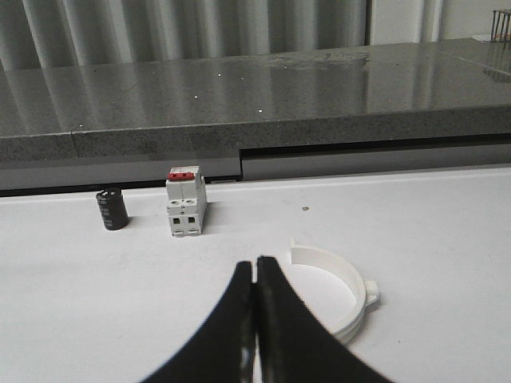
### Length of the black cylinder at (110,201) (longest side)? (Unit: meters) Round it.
Roughly 0.05 m

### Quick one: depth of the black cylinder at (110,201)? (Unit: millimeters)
Roughly 478 mm

